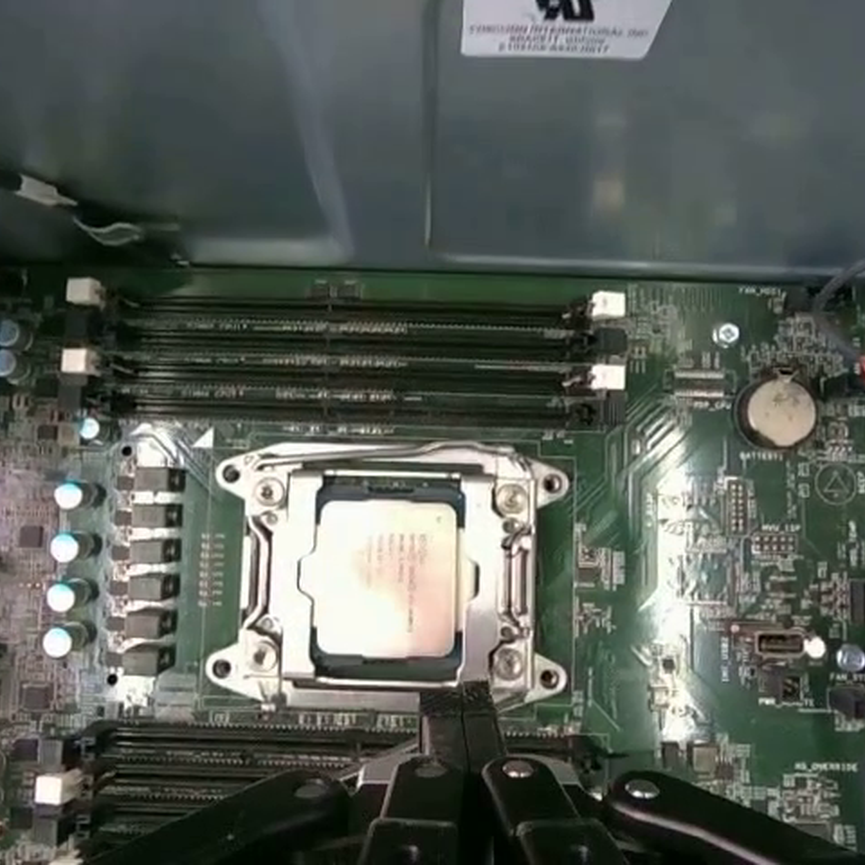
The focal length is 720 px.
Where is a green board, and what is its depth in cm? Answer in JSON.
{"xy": [709, 543], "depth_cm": 20.9}
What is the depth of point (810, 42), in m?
0.110
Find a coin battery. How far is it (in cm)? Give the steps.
Pixel: (779, 411)
Opposite edges: (744, 433), (811, 392)
Apparent span = sqrt((811 - 744)^2 + (433 - 392)^2) = 79 px
Physical span: about 2.3 cm
Depth = focal length * physical span / apparent span = 720 * 2.3 / 79 = 21.0 cm
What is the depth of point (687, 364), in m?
0.214
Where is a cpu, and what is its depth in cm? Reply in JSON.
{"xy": [388, 581], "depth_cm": 20.0}
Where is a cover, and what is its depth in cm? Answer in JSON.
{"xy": [514, 543], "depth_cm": 20.3}
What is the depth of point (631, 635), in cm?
20.6
